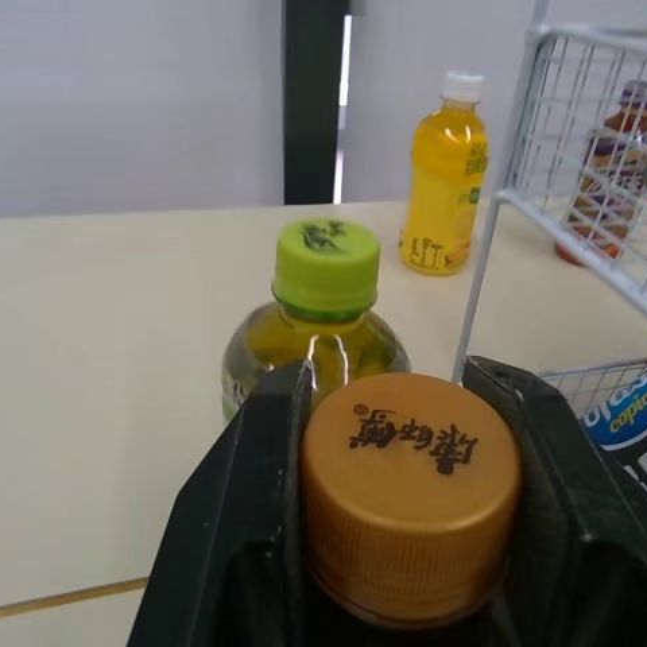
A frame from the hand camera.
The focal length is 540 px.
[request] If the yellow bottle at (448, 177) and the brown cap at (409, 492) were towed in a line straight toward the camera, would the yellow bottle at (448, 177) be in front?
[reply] no
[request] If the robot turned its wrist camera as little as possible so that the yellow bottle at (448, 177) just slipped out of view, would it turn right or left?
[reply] left
